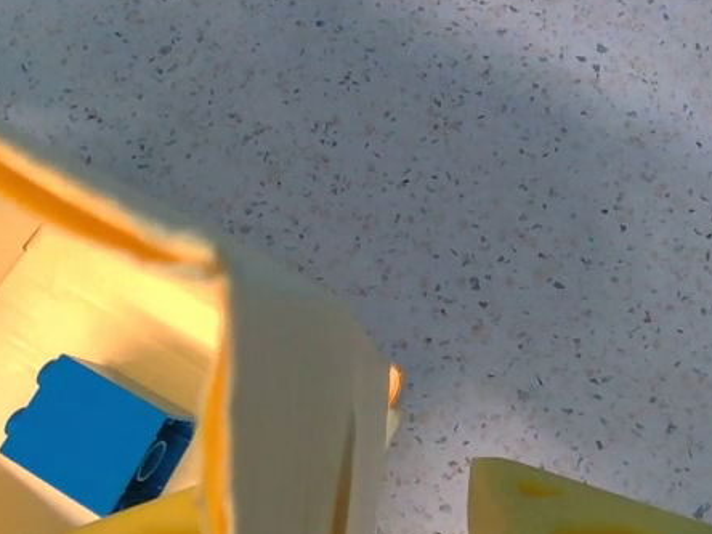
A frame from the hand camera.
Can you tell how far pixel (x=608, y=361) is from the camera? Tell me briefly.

Depth: 0.203 meters.

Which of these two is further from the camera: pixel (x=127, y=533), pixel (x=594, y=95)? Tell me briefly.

Looks like pixel (x=594, y=95).

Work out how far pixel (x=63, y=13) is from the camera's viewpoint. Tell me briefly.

About 0.262 meters from the camera.

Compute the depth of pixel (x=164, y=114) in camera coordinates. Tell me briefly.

About 0.244 meters.

